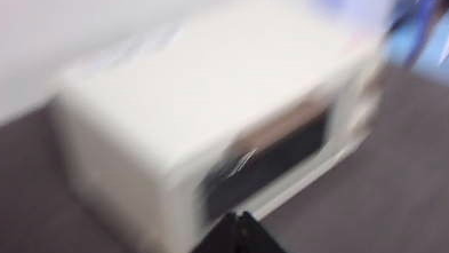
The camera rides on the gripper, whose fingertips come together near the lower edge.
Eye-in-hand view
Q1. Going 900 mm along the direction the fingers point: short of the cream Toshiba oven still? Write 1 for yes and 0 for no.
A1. 0

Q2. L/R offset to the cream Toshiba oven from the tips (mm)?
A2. Left 24 mm.

